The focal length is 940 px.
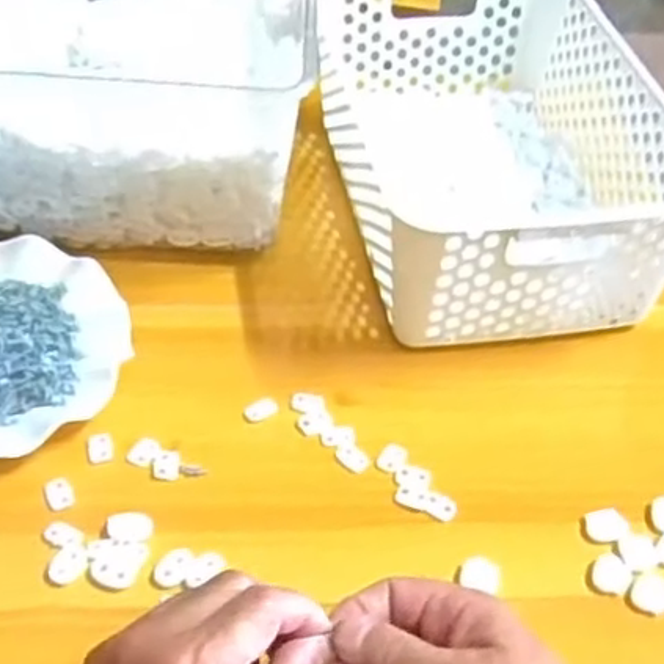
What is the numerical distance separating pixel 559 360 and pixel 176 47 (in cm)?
35.5

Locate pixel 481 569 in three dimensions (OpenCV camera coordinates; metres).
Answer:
(0.078, 0.124, 0.484)

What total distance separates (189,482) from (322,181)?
29.6cm

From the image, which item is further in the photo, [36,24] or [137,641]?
[36,24]

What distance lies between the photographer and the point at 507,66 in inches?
30.91

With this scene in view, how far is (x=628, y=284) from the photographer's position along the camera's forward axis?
1.928ft

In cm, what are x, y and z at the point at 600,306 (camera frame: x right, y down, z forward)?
(17.0, -1.5, 60.0)

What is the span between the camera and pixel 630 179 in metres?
0.655

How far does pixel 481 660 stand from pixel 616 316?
30.3cm

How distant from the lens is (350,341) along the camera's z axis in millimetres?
612

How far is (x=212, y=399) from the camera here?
0.570 m

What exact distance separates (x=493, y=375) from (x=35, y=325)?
0.285 metres

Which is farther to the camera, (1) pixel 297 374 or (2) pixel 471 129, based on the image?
(2) pixel 471 129

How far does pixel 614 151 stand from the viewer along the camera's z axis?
2.203 feet

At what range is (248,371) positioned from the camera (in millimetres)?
587

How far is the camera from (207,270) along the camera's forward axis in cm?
65.6

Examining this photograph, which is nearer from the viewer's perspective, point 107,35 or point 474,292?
point 474,292

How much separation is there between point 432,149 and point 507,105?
0.095m

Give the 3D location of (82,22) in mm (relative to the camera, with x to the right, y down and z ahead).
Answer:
(-192, -236, 763)

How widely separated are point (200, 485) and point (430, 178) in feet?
1.005

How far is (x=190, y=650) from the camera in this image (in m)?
0.340

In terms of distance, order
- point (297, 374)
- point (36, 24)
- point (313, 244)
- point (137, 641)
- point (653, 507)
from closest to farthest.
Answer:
point (137, 641) → point (653, 507) → point (297, 374) → point (313, 244) → point (36, 24)

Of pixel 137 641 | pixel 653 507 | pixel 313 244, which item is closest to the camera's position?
pixel 137 641
